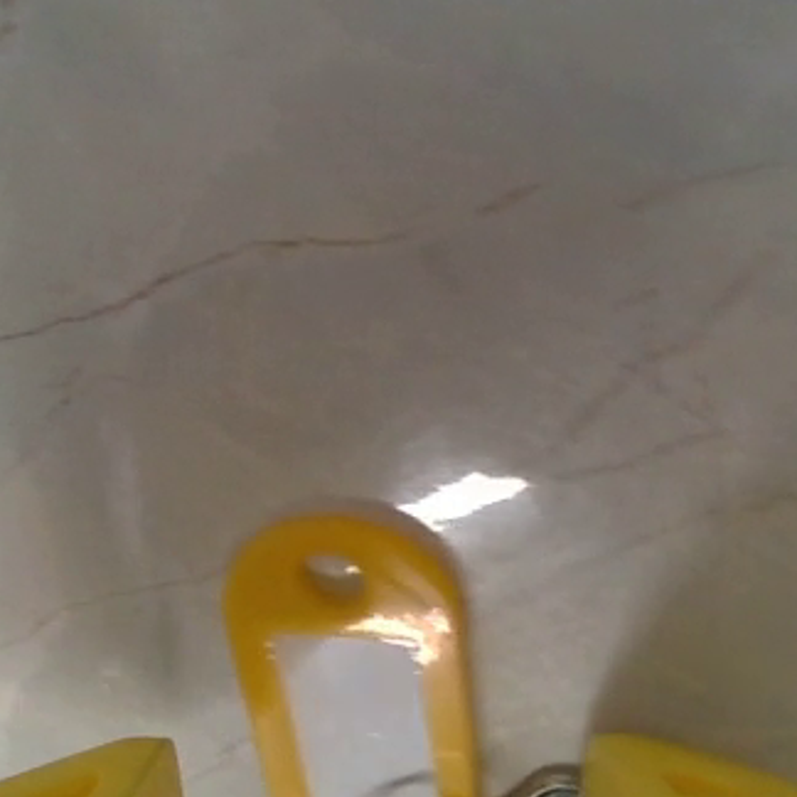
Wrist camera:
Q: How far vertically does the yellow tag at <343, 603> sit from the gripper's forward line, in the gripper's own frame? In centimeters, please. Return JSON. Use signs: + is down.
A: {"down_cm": -2.0}
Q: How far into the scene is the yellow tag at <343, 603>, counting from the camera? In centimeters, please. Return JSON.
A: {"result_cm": 8.7}
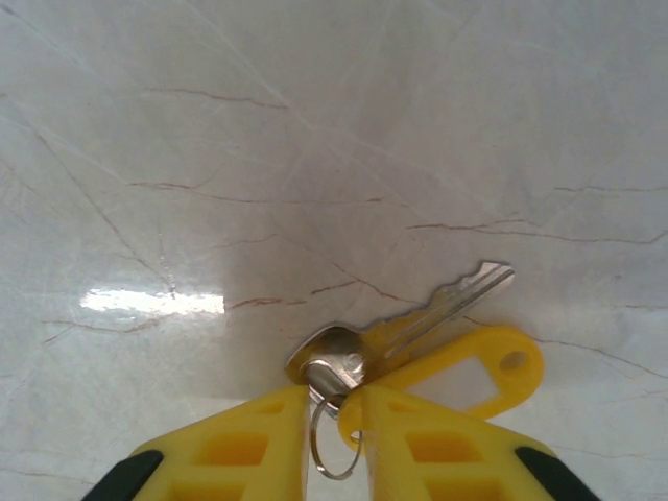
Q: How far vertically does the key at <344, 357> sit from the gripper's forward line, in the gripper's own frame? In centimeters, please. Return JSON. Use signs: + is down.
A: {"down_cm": -1.1}
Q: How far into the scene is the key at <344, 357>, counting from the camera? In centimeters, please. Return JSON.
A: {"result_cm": 9.1}
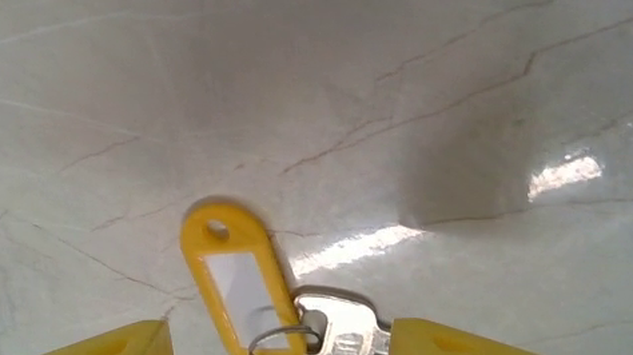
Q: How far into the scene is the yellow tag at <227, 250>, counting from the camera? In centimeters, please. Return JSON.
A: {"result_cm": 12.0}
